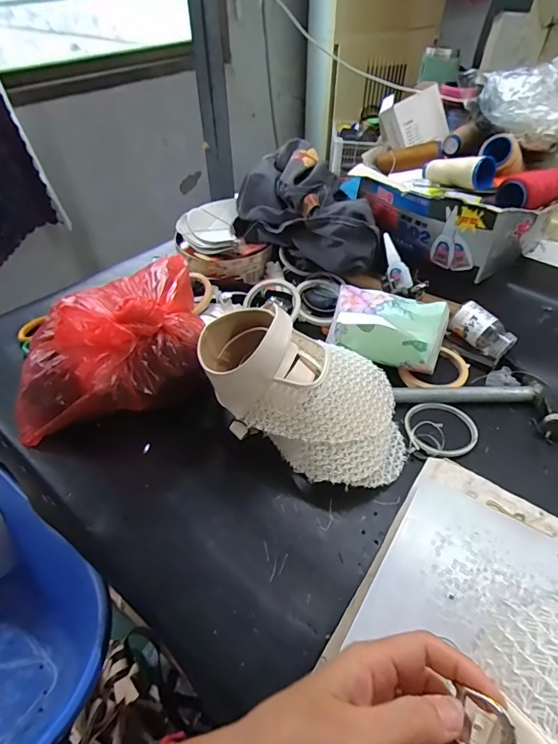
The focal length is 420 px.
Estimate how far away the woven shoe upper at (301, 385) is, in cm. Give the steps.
Edge pixels: (200, 335), (406, 460)
Physical size ≈ 27.3 cm
Size in pixels = √((406 − 200)² + (460 − 335)²) = 241 px
Distance = focal length × physical size ÷ size in pixels = 420 × 27.3 ÷ 241 = 47.6 cm
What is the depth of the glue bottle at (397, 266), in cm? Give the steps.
Edge pixels: (383, 233), (406, 292)
Physical size ≈ 9.3 cm
Size in pixels = √((406 − 383)² + (292 − 233)²) = 63 px
Distance = focal length × physical size ÷ size in pixels = 420 × 9.3 ÷ 63 = 62.0 cm
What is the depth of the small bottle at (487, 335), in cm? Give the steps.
Edge pixels: (456, 311), (509, 350)
Physical size ≈ 9.6 cm
Size in pixels = √((509 − 456)² + (350 − 311)²) = 66 px
Distance = focal length × physical size ÷ size in pixels = 420 × 9.6 ÷ 66 = 61.1 cm
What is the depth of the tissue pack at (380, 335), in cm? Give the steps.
Edge pixels: (333, 317), (443, 339)
Physical size ≈ 15.3 cm
Size in pixels = √((443 − 333)² + (339 − 317)²) = 112 px
Distance = focal length × physical size ÷ size in pixels = 420 × 15.3 ÷ 112 = 57.4 cm
